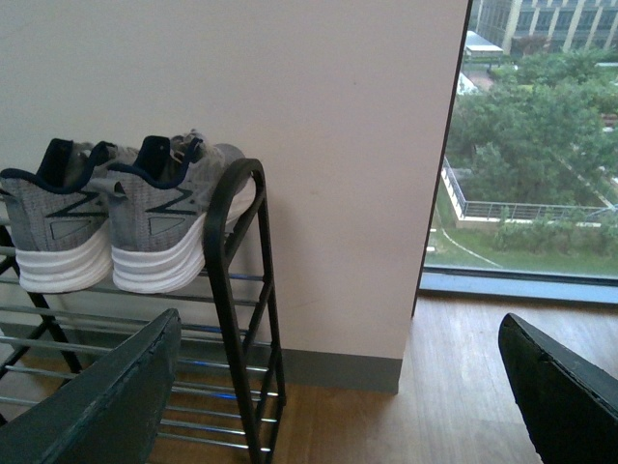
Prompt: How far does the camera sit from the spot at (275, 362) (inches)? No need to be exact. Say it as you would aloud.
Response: twenty-nine inches

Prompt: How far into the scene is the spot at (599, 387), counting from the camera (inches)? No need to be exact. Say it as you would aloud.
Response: three inches

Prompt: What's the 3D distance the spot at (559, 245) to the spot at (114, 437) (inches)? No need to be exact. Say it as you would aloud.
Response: forty-nine inches

